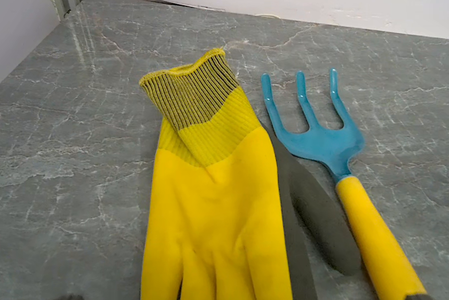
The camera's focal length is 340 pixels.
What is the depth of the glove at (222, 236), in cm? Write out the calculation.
Physical size ≈ 12.1 cm
Edges: (146, 236), (352, 238)
Size in pixels = √((352 - 146)² + (238 - 236)²) = 206 px
Depth = focal length · physical size / size in pixels = 340 · 12.1 / 206 = 20.0 cm
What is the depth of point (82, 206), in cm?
22.9
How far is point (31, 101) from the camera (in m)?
0.300
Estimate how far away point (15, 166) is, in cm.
25.0
